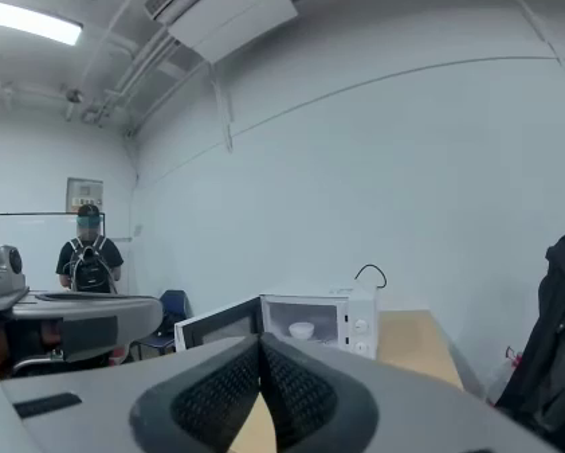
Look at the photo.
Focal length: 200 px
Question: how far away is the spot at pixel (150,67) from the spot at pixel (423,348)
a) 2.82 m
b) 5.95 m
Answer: a

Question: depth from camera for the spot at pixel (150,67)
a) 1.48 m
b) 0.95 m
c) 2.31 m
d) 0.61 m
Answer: a

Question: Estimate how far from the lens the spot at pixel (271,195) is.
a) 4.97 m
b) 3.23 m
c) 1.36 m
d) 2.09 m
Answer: c

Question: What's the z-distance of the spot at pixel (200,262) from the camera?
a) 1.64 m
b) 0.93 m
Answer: a

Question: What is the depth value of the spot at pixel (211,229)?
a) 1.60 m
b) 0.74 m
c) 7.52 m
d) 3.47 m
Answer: a

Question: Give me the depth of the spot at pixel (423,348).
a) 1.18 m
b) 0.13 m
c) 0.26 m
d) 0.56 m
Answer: d

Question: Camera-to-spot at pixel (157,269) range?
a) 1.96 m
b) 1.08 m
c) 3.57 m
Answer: a

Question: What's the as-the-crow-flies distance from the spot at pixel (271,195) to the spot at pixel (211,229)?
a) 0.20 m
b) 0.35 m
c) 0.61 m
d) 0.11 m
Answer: c

